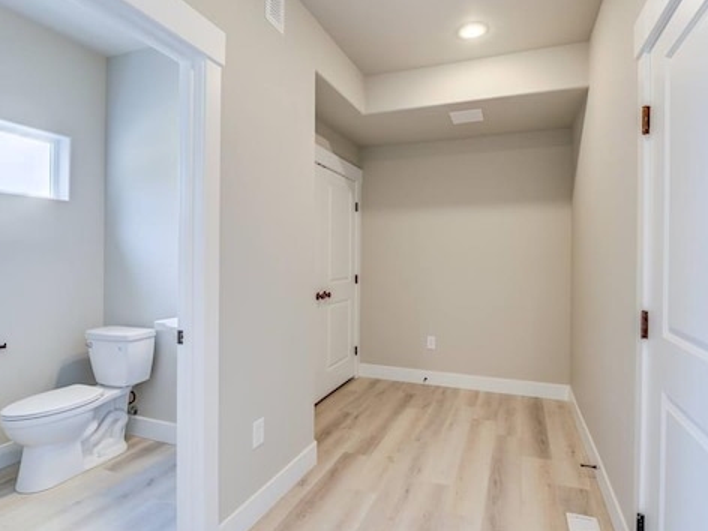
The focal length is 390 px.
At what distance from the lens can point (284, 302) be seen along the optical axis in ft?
6.66

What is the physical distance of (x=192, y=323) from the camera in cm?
153

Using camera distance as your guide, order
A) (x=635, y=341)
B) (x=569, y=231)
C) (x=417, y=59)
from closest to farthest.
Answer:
(x=635, y=341)
(x=417, y=59)
(x=569, y=231)

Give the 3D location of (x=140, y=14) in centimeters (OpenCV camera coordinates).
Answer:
(-67, -79, 126)

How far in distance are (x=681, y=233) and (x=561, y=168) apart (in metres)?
2.39

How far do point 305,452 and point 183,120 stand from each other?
5.79ft

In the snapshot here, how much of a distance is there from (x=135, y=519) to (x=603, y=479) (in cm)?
221

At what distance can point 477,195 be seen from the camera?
345cm

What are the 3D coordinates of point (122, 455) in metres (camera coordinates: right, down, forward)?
(-1.38, 1.14, 2.48)

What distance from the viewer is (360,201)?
3.87m

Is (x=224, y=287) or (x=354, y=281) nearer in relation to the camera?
(x=224, y=287)

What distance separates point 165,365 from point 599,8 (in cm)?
336

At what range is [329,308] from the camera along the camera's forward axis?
340cm

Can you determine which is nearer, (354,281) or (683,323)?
(683,323)

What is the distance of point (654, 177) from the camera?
1.21 meters

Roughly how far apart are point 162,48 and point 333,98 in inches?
53.0

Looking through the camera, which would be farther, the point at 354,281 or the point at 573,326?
the point at 354,281

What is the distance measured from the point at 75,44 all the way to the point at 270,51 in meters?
1.72

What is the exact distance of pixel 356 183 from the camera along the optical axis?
12.4 ft

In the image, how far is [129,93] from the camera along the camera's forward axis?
2.79 meters

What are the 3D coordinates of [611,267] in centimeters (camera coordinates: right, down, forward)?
(123, 1, 174)

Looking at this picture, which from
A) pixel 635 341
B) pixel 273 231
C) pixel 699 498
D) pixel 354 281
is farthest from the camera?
pixel 354 281

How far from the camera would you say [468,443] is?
2469 mm
